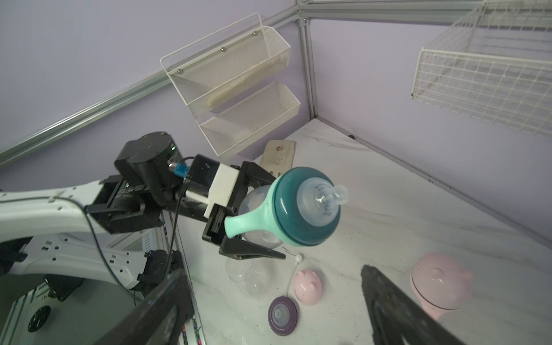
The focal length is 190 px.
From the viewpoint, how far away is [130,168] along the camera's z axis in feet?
0.770

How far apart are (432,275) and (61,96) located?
826 mm

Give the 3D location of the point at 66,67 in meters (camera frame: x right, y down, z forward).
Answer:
(-0.479, -0.219, 0.449)

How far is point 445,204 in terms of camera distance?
0.509 meters

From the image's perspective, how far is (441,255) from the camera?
0.970 feet

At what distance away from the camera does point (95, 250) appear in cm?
39.5

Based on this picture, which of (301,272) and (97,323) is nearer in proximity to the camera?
(301,272)

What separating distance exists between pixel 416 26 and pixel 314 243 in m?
0.517

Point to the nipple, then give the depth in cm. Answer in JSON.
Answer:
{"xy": [331, 195], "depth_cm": 15.6}

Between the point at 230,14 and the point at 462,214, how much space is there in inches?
31.46

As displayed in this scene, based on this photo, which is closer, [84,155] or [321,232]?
[321,232]

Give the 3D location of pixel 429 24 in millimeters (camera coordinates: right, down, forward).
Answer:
(327, -279, 402)

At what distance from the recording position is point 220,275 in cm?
54.6

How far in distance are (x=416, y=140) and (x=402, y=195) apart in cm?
15.6

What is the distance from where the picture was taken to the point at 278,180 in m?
0.172

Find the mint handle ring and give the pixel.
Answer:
(247, 221)

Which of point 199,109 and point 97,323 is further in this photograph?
point 97,323

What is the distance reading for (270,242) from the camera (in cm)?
23.7

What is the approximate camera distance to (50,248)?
0.348 meters

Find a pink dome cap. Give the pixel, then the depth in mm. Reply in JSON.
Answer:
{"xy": [438, 284], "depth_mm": 275}
